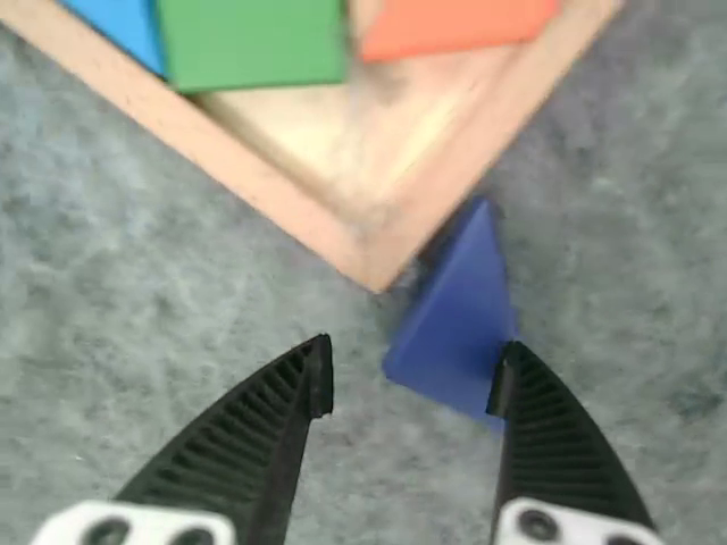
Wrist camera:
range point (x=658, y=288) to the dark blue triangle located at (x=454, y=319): 5.3 centimetres
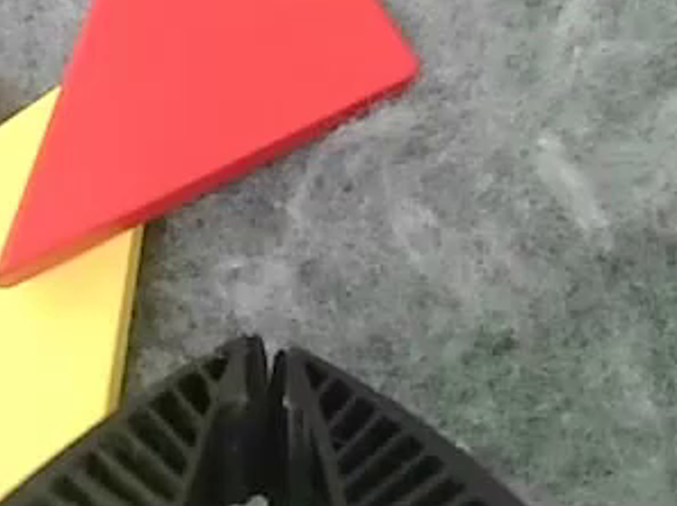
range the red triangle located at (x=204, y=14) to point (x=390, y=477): 7.7 centimetres
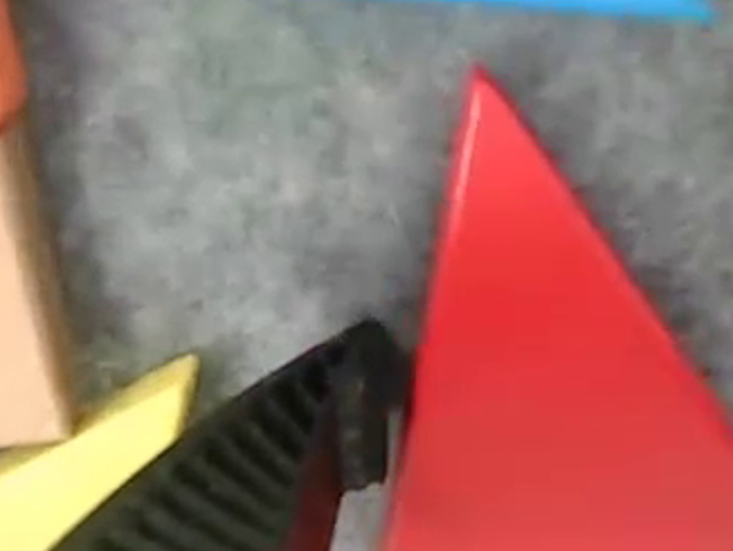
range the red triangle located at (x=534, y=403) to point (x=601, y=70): 3.7 centimetres
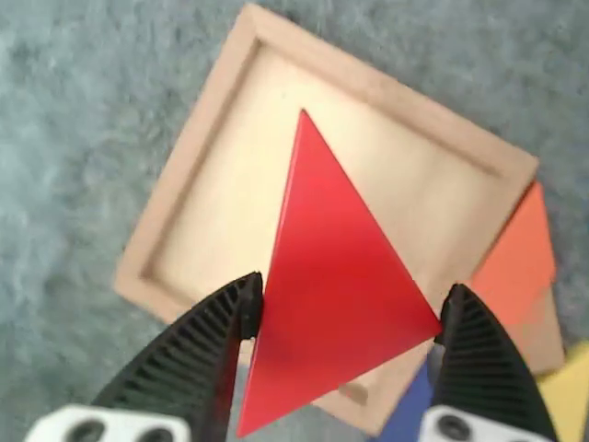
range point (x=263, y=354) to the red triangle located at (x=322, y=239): 3.9 centimetres
